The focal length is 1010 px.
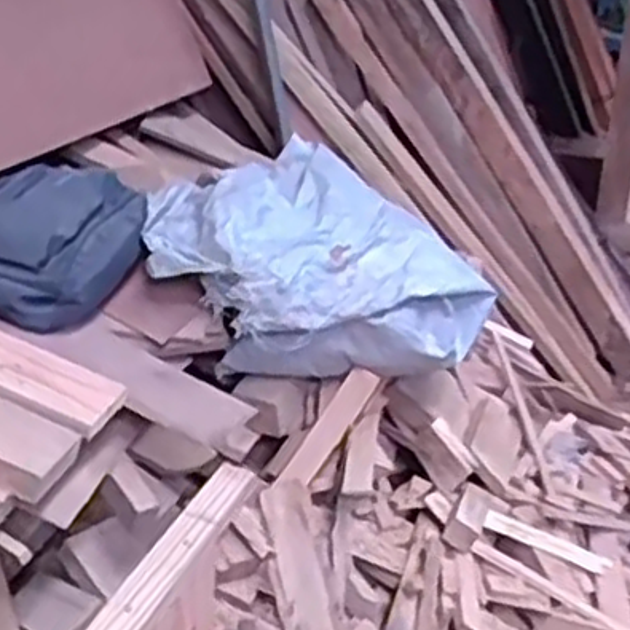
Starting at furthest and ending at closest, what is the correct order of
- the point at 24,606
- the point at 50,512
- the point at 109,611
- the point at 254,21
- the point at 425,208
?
the point at 425,208, the point at 254,21, the point at 24,606, the point at 50,512, the point at 109,611

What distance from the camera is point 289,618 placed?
5.024 ft

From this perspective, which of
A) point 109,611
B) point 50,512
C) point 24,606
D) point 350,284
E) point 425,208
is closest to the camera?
point 109,611

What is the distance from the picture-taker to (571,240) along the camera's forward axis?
2.661 meters

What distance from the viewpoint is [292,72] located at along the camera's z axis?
195.6 centimetres

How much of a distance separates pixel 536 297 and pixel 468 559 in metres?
0.926

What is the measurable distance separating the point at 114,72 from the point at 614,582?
1.285 metres

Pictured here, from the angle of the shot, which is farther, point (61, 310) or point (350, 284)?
point (350, 284)

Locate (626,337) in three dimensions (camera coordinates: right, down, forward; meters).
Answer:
(0.858, 0.061, 2.796)

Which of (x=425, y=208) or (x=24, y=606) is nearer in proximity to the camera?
(x=24, y=606)

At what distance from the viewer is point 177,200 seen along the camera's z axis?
1.576m

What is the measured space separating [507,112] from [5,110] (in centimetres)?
117.3

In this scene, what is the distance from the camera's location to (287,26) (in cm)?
202.5

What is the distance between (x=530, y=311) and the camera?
2.417 metres

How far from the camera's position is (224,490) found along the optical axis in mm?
573

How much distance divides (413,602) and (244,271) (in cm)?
59.0

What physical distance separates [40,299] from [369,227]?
21.56 inches

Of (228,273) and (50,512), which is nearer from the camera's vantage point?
(50,512)

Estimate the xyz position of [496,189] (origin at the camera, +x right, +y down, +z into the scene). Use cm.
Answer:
(43.3, -30.0, 239.2)

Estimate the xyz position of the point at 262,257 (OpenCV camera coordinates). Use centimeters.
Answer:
(-7.6, -8.4, 146.2)

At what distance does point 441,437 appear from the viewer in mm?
1840

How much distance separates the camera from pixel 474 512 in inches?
69.07

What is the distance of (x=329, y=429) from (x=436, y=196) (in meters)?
0.799
